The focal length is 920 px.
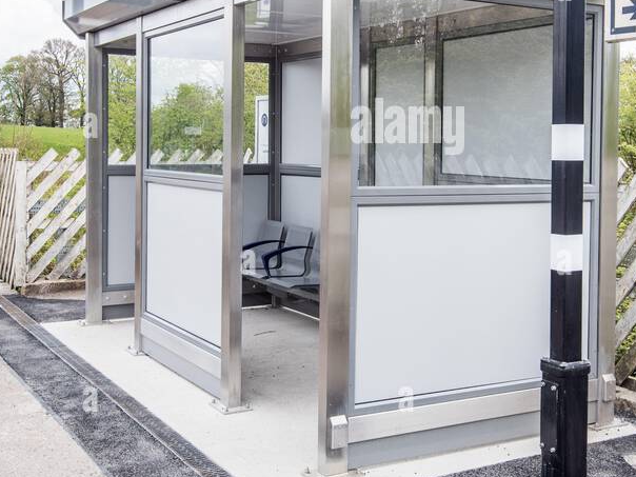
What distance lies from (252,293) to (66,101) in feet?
89.6

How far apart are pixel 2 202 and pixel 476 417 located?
7.43m

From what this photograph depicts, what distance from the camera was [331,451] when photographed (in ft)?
15.0

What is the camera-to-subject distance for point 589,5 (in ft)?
16.1

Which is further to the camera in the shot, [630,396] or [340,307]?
[630,396]

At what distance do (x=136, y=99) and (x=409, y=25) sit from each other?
3.10 meters

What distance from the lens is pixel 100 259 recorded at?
8461 millimetres

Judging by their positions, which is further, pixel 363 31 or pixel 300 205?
pixel 300 205

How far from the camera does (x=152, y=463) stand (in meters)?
4.86

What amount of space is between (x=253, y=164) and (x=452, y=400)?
4.87m

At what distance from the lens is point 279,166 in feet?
30.3

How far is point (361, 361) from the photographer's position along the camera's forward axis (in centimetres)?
466

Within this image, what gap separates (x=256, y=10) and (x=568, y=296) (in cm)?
401

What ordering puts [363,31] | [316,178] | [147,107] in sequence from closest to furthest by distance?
[363,31]
[147,107]
[316,178]

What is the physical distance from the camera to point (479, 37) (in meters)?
5.01

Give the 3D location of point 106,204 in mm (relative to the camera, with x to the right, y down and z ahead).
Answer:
(-1867, -310, 8447)

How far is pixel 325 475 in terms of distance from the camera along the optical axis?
4.59 meters

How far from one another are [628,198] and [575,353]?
86.3 inches

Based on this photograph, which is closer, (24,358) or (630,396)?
(630,396)

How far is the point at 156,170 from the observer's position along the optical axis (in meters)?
7.11

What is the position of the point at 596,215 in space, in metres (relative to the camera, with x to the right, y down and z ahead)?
(1.59, -0.13, 5.15)

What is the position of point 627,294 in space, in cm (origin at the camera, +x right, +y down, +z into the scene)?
(196, 36, 573)

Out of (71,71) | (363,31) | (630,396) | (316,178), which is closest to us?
(363,31)
